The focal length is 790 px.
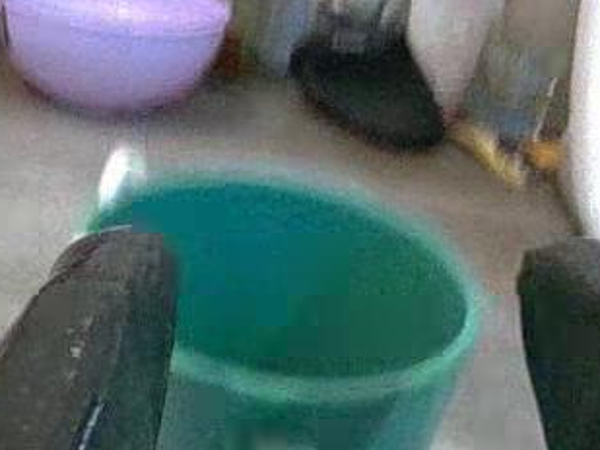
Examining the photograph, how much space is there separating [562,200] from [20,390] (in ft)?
1.46

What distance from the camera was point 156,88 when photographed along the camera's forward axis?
0.42 meters

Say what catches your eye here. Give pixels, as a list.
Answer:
- mug [300, 381]

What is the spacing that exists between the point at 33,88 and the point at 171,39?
0.409ft

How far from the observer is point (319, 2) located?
0.54 meters

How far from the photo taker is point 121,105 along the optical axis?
0.42 metres

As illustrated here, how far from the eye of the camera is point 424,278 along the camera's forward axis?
0.592 ft

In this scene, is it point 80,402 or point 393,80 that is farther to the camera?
point 393,80

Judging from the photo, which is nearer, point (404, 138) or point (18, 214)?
point (18, 214)

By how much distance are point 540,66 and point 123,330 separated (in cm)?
50.1

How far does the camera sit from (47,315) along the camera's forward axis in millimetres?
73

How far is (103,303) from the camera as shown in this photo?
0.247 feet

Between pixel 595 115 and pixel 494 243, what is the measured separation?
9.8 cm

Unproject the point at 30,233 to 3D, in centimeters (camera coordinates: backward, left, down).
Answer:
(-32.6, 11.2, 0.4)

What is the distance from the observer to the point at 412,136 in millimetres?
492

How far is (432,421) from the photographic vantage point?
0.15 m

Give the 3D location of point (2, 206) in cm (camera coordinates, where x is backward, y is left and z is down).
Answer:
(-34.3, 13.0, -0.8)

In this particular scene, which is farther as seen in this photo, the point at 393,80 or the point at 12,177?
the point at 393,80
